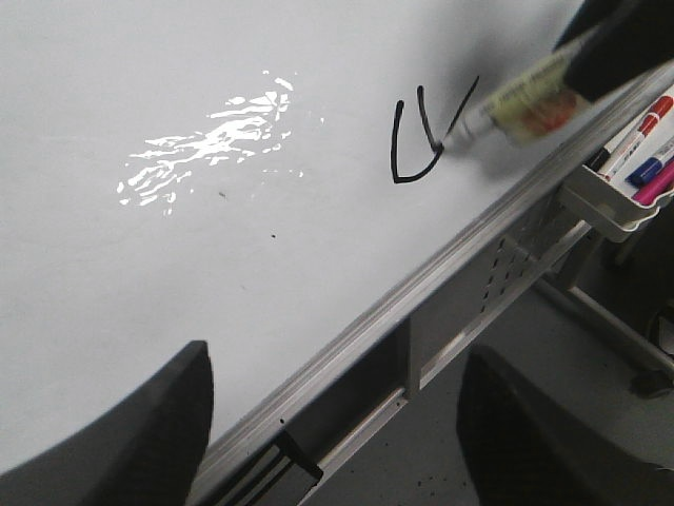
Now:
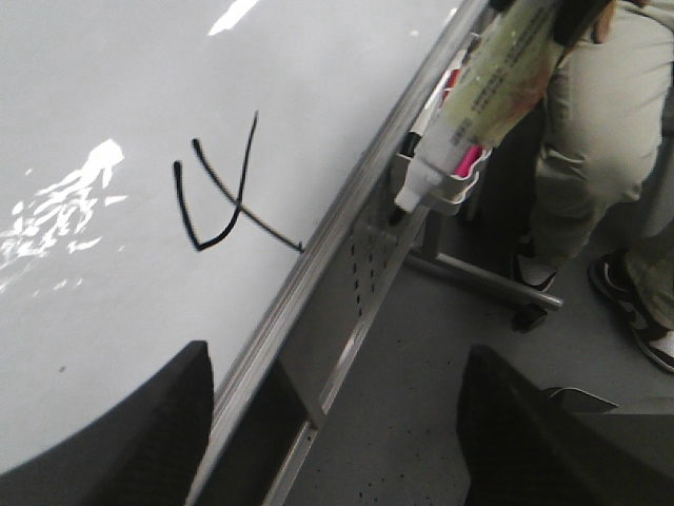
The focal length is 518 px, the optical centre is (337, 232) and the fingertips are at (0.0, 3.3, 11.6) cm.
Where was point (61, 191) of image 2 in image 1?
[309, 97]
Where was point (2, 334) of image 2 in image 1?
[242, 192]
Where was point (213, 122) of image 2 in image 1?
[440, 76]
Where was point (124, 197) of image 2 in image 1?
[354, 119]
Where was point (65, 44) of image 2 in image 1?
out of view
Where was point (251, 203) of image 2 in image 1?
[449, 157]
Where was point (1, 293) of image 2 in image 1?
[249, 159]
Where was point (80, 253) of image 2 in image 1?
[310, 152]
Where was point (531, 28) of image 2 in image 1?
out of view
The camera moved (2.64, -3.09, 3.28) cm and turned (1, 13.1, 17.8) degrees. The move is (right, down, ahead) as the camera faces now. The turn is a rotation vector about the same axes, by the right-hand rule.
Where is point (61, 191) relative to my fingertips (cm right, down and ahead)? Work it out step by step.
Same point in image 1: (309, 97)
Lens distortion: small
Corrected for the turn = (309, 97) rotated by (-1, -13.1, -17.8) degrees = (148, 135)
Disparity in x = 148 - 61 = 87 px
Pixels from centre = 148 - 337 = -189 px
Depth = (focal length · move right - pixels from centre · move ahead) / disparity = (518 · 2.64 - (-189) · 3.28) / 87 = (1367.52 - (-619.92)) / 87 = 1987.44 / 87 = 22.8 cm
Right of the camera = (x - centre x) · depth / focal length = (61 - 337) · 22.8 / 518 = -12.1 cm
Down from the camera = (y - centre y) · depth / focal length = (191 - 232) · 22.8 / 518 = -1.8 cm
From the fingertips = (right, down, depth) - fingertips = (-12.1, -1.8, 22.8) - (0.0, 3.3, 11.6) = (-12.1, -5.1, 11.2) cm
Is that point where the fingertips would close? no
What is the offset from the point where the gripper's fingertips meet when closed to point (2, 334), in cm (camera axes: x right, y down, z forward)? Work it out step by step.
Same point in image 1: (242, 192)
Lens distortion: small
Corrected for the turn = (242, 192) rotated by (-1, -13.1, -17.8) degrees = (107, 251)
Disparity in x = 107 - 2 = 105 px
Pixels from centre = 107 - 337 = -230 px
Depth = (focal length · move right - pixels from centre · move ahead) / disparity = (518 · 2.64 - (-230) · 3.28) / 105 = (1367.52 - (-754.4)) / 105 = 2121.92 / 105 = 20.2 cm
Right of the camera ≈ -12.9 cm
Down from the camera ≈ 4.0 cm
From the fingertips = (right, down, depth) - fingertips = (-12.9, 4.0, 20.2) - (0.0, 3.3, 11.6) = (-12.9, 0.7, 8.6) cm
Is that point where the fingertips would close? no
